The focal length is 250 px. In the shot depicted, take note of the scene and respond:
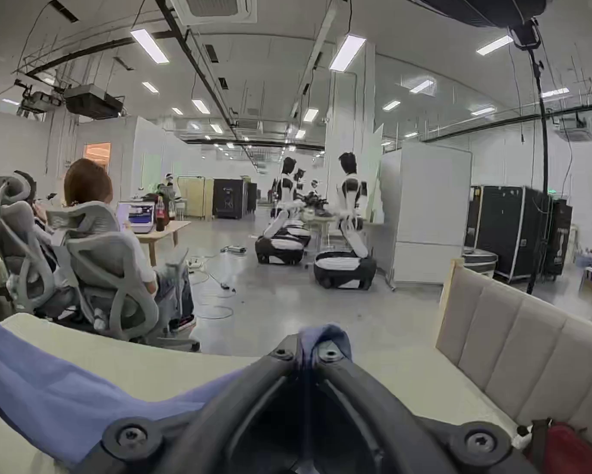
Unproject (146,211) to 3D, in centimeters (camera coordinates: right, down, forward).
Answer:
(-108.4, -17.9, 156.9)

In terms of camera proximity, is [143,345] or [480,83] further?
[480,83]

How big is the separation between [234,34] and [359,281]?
19.785 ft

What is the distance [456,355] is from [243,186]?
23.131 ft

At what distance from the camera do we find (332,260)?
2.753m

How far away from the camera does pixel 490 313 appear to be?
576 mm

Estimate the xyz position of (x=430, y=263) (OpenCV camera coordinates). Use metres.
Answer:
(1.674, 0.340, 2.745)

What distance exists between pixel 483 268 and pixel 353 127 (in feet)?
13.487

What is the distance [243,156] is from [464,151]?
6.353m

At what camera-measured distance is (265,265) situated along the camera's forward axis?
3.441 m

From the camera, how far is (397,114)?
594.0cm

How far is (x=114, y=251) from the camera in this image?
0.697m

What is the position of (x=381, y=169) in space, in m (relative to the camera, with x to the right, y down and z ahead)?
(1.207, -0.963, 3.266)

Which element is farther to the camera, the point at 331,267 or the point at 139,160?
the point at 139,160

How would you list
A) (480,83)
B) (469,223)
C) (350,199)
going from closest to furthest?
(350,199)
(469,223)
(480,83)

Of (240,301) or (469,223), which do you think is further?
(469,223)

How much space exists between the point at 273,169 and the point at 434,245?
18.271ft

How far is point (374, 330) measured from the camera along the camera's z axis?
6.009 feet

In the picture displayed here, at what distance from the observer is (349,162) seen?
2.631 meters

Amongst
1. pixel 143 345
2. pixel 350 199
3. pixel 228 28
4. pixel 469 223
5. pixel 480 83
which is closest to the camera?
pixel 143 345

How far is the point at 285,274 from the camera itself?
3.145 meters

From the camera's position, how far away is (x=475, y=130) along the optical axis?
17.955 ft

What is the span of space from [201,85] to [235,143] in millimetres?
2079
